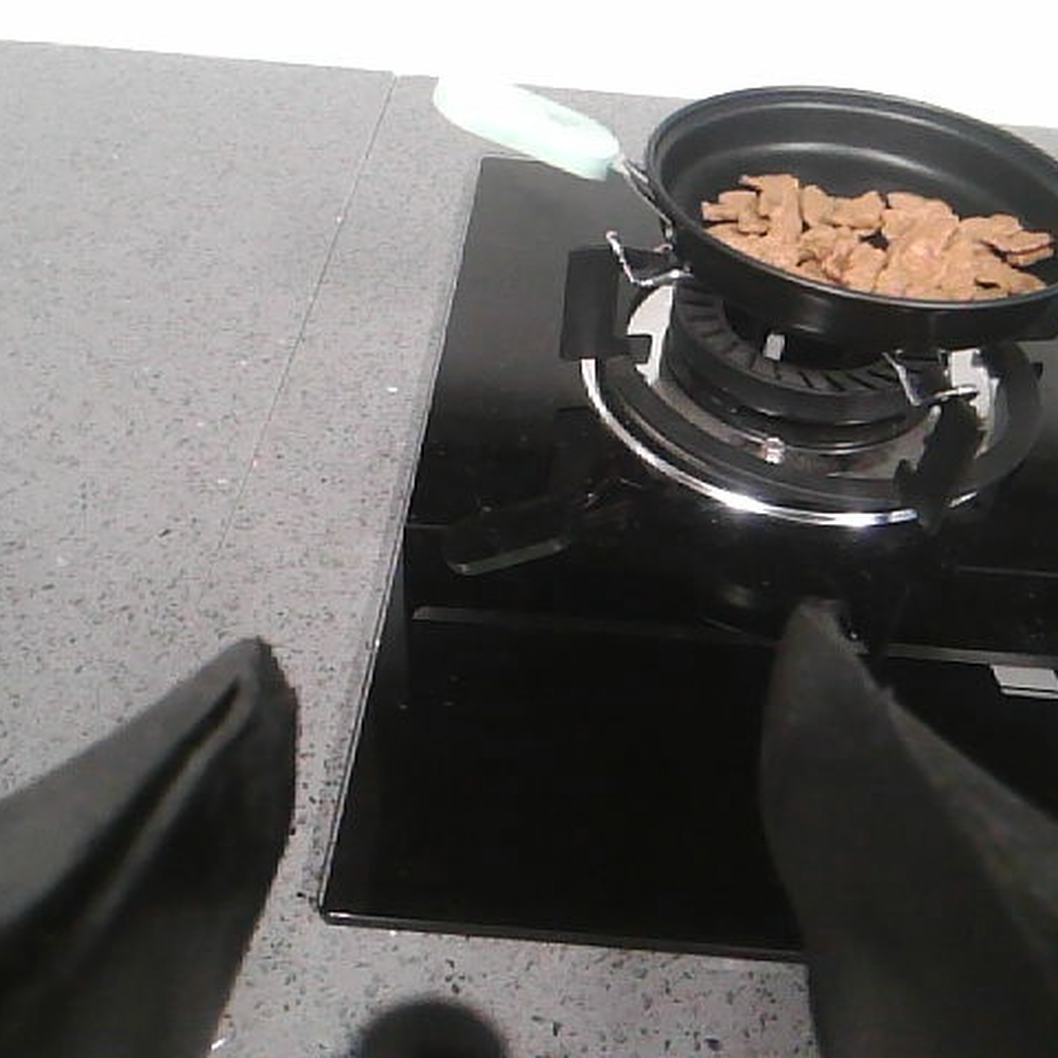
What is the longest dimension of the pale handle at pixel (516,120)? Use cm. 6 centimeters
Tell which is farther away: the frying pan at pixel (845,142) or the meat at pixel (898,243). The frying pan
